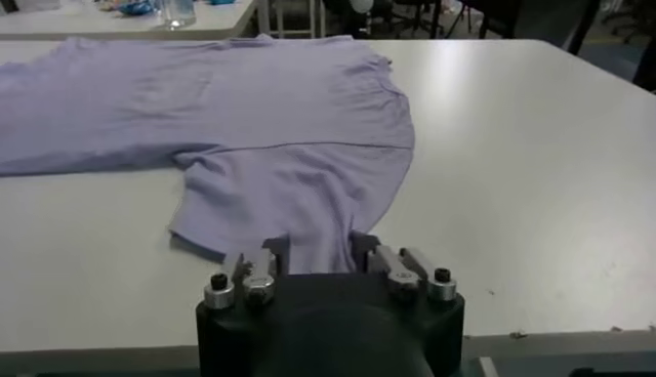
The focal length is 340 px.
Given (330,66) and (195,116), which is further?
(330,66)

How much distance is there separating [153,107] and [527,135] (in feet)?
1.342

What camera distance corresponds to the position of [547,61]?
477 millimetres

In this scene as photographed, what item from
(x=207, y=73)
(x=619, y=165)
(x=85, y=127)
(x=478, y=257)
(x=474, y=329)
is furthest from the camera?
(x=207, y=73)

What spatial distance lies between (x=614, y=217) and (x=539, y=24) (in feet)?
8.660

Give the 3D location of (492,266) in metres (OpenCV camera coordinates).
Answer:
(0.100, 0.046, 0.211)

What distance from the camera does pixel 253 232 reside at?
23.9cm

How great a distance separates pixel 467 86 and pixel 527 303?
1.010 feet

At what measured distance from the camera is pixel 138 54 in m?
0.551

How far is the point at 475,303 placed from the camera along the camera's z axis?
19.1cm

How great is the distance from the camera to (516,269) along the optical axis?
208mm

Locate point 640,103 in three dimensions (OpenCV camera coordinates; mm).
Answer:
(338, -97, 370)

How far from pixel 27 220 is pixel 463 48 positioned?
1.885 ft

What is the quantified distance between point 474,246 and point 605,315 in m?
0.075

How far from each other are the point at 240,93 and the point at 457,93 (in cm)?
26.5

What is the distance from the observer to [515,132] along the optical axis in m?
0.333

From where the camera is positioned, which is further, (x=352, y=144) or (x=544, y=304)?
(x=352, y=144)

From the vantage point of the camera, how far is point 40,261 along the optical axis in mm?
224

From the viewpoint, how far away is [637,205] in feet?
0.811

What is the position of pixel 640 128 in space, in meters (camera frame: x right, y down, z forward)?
(0.302, -0.063, 0.331)

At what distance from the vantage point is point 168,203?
0.872 feet

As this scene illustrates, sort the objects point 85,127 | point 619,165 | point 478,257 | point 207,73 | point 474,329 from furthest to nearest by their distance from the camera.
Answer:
point 207,73 → point 85,127 → point 619,165 → point 478,257 → point 474,329

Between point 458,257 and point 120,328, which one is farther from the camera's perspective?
point 458,257
